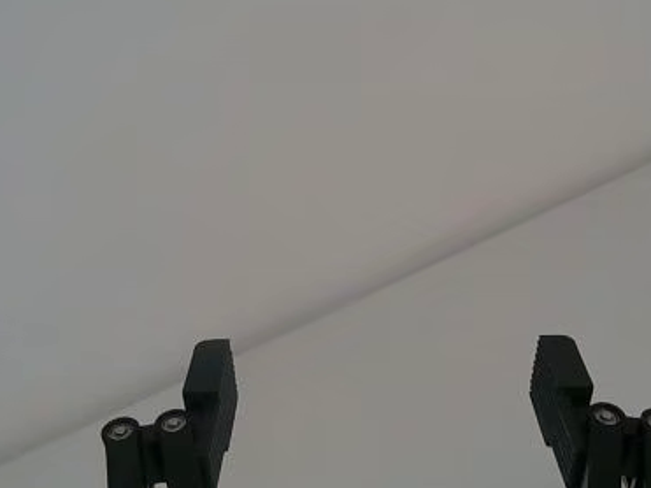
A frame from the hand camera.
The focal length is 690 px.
From the surface at (646, 118), how far is the surface at (423, 395) in inches? Tell me briefly. Answer: Close to 12.3 in.
Compute the depth of the surface at (646, 118) in camera coordinates. [inches] Tell me briefly. Answer: 19.7 in or so.
distance from camera to the surface at (520, 81) in inches? Tell me briefly. Answer: 17.0 in, roughly.
Does the gap between the lens and the surface at (346, 216) exceed 8.5 in? Answer: yes
Camera-to-surface at (423, 395) range in inches? Tell me briefly. Answer: Around 12.4 in.
What depth would a depth sensor at the camera report for the surface at (232, 302) in inches? Tell me briefly. Answer: Roughly 14.9 in.
Is the surface at (150, 200) in excess of 6 in from the lens? Answer: yes
How far is the surface at (248, 69) from where the picture was taken in inches? Tell me briefly. Answer: The depth is 13.3 in.
